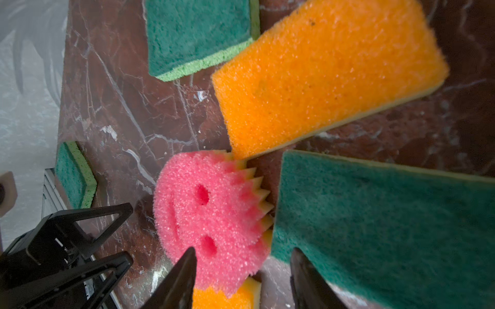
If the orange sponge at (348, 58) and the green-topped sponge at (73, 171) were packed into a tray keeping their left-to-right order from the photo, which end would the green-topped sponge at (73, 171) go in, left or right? Left.
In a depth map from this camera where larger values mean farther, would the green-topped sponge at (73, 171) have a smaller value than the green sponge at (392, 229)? No.
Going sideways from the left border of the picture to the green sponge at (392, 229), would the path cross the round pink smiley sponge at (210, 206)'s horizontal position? Yes.
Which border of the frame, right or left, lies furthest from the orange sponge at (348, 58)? Left.
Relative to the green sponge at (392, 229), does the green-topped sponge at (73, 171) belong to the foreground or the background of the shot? The background.
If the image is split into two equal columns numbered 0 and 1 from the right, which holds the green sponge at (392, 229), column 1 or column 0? Column 0.
